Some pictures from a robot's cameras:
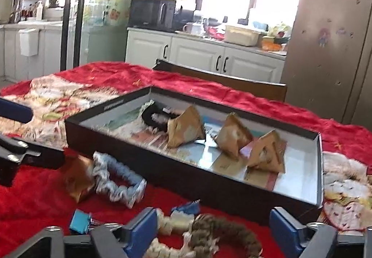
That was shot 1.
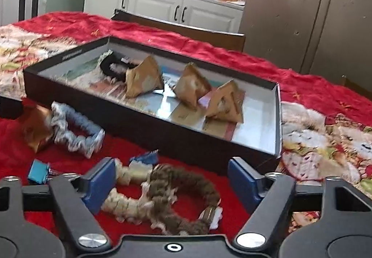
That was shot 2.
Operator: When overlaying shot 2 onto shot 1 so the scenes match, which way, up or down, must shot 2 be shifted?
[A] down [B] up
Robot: [A]
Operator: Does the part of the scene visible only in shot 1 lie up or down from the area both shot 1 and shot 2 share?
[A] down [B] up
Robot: [B]
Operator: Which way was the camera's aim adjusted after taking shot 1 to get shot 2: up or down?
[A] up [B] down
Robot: [B]
